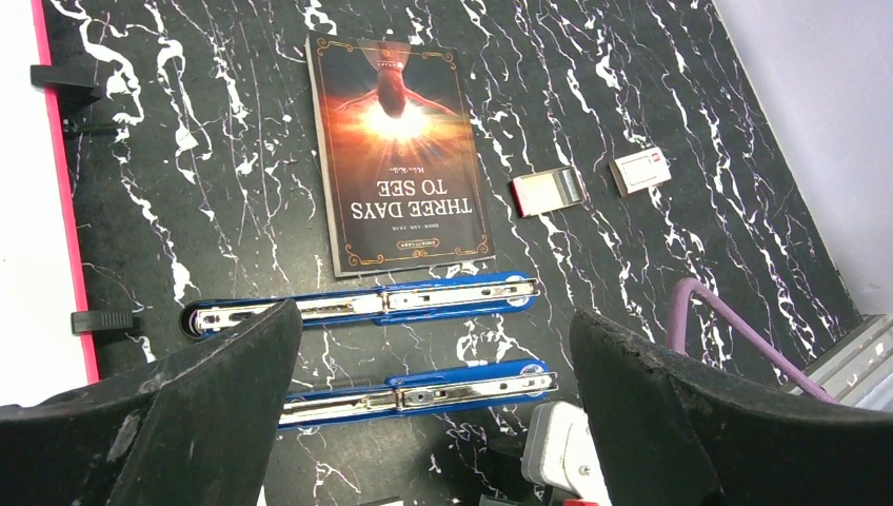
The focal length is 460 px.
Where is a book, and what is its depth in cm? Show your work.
Pixel: (398, 155)
Opposite edges: (386, 41), (414, 266)
Size in pixels = √((414 − 386)² + (266 − 41)²) = 227 px
Real size ≈ 20.8 cm
Distance from the camera = focal length × real size / size in pixels = 460 × 20.8 / 227 = 42.1 cm
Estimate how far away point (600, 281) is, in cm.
46.2
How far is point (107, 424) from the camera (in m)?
0.064
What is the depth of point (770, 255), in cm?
55.9
